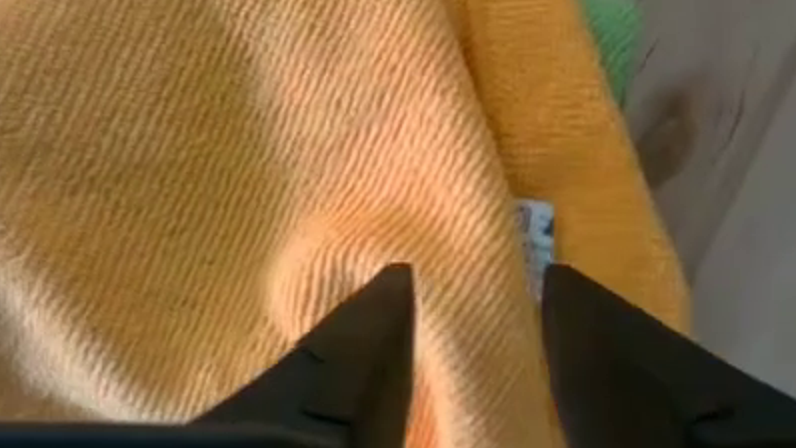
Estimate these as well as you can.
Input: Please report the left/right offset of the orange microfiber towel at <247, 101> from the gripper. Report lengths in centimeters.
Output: 4.8 left
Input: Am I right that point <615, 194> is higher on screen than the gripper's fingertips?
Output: yes
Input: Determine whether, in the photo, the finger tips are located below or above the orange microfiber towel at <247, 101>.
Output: below
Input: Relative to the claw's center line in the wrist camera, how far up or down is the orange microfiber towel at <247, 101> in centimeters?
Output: 2.5 up
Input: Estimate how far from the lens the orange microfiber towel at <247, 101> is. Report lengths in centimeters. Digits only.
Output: 13.8
